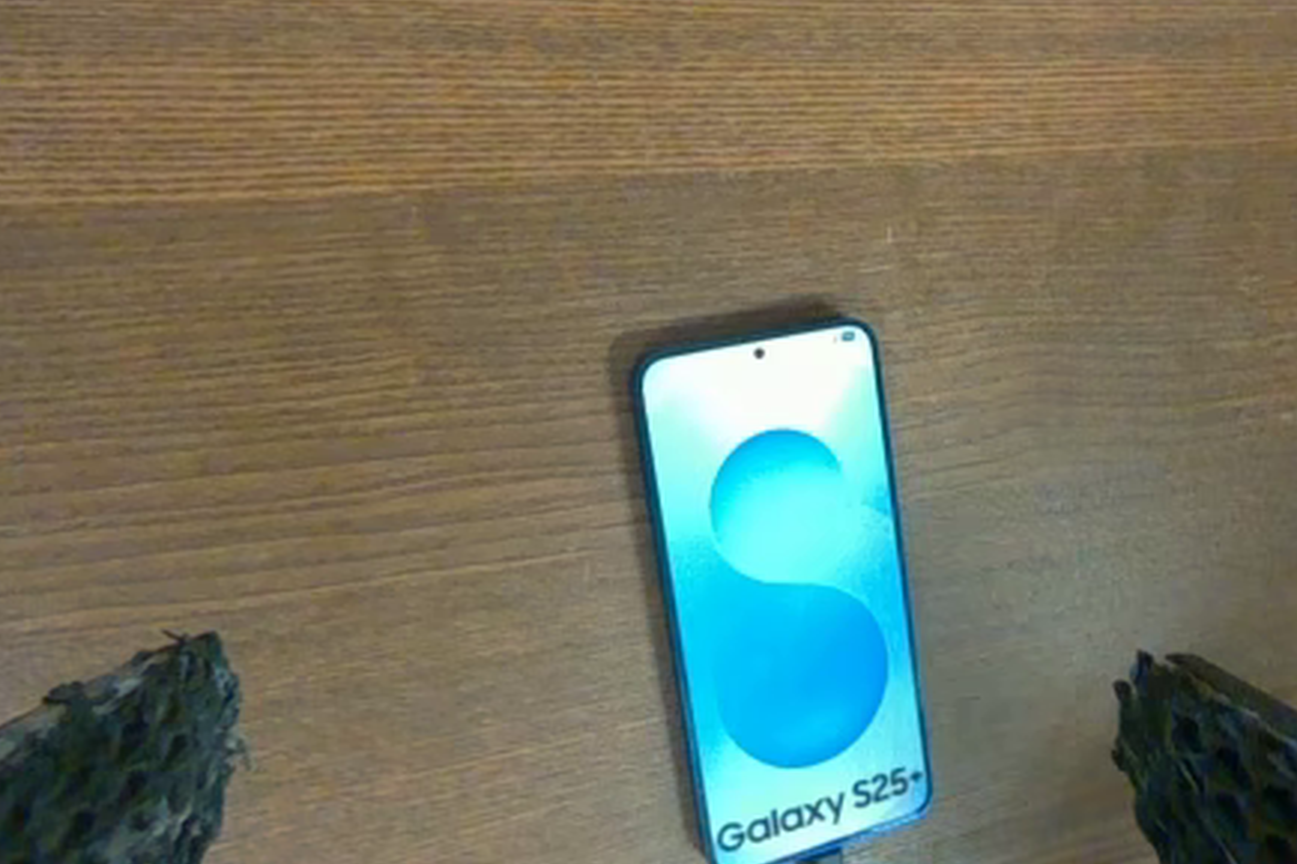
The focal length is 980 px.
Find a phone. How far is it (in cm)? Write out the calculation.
Location: (763, 408)
Endpoints: (669, 615), (903, 581)
Apparent size = sqrt((903 - 669)^2 + (615 - 581)^2) = 236 px
True size ≈ 7.4 cm
Depth = focal length * true size / apparent size = 980 * 7.4 / 236 = 30.7 cm
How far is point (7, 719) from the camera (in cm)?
23.3
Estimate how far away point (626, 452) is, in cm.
28.1
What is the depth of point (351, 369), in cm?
25.6
